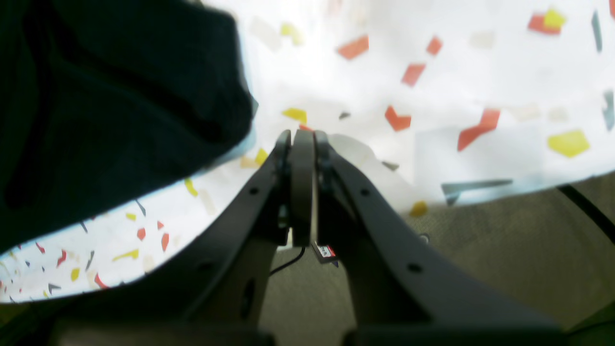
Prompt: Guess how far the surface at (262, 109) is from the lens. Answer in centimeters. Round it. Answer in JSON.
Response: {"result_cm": 13}

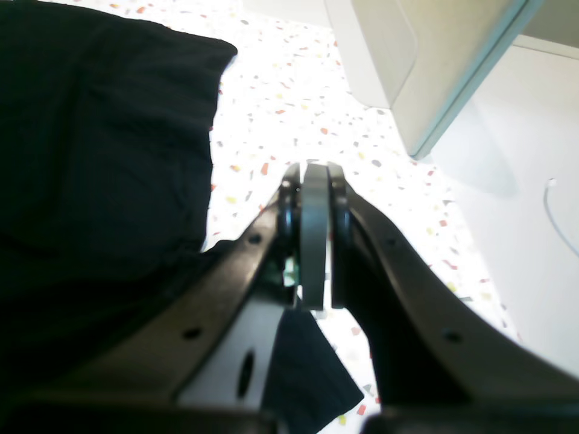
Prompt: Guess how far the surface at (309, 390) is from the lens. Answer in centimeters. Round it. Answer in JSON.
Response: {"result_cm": 27}

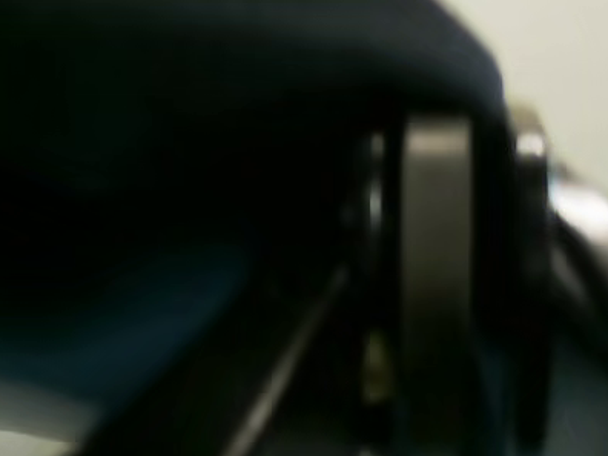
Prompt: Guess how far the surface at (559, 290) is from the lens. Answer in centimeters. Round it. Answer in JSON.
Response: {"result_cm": 8}

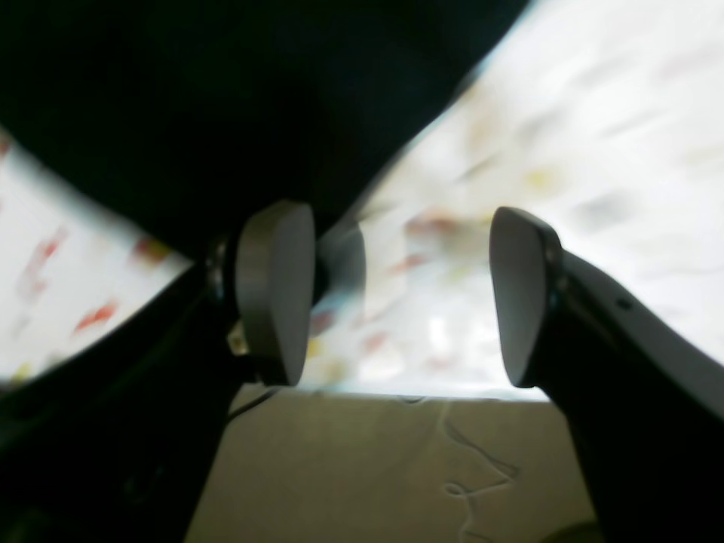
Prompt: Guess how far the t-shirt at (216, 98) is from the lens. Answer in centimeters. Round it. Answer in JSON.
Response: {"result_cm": 16}

